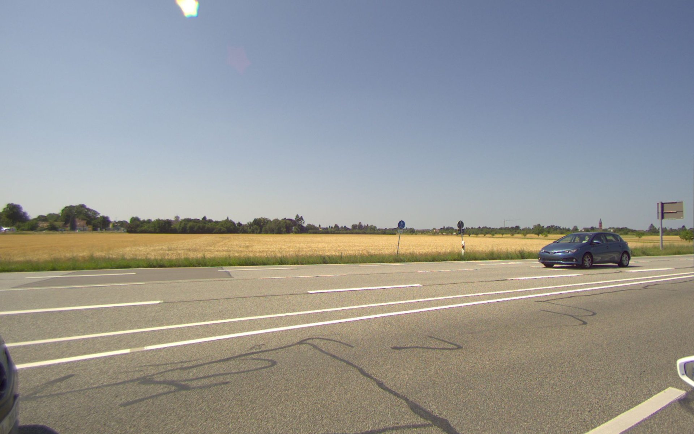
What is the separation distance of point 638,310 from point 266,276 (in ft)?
28.7

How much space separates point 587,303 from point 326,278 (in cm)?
637

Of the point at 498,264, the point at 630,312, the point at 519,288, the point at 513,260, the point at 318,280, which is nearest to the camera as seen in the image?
the point at 630,312

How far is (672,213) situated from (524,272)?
130ft

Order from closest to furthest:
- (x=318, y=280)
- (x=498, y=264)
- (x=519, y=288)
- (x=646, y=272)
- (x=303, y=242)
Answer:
1. (x=519, y=288)
2. (x=318, y=280)
3. (x=646, y=272)
4. (x=498, y=264)
5. (x=303, y=242)

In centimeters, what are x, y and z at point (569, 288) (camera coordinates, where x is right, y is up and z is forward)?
(527, -160, 856)

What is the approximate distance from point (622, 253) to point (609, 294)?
9.38m

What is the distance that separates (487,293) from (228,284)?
6.24 m

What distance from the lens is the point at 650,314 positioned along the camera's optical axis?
244 inches

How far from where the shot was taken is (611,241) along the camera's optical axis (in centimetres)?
1495

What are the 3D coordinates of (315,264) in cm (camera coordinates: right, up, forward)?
(-153, -190, 1561)

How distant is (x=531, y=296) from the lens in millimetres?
7586

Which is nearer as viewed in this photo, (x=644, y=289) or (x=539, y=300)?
(x=539, y=300)

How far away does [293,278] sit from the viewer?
33.2 ft

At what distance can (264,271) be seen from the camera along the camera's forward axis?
41.1 ft

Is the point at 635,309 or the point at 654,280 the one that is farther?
the point at 654,280

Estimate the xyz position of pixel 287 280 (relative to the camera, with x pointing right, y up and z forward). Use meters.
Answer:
(-1.64, -1.56, 9.47)

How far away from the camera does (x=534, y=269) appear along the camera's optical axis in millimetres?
12585

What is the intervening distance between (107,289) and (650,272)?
51.7 feet

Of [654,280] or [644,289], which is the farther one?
[654,280]

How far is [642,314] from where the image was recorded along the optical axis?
6.13 m

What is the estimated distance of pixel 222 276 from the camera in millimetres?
10647

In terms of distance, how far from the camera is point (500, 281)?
30.7 ft
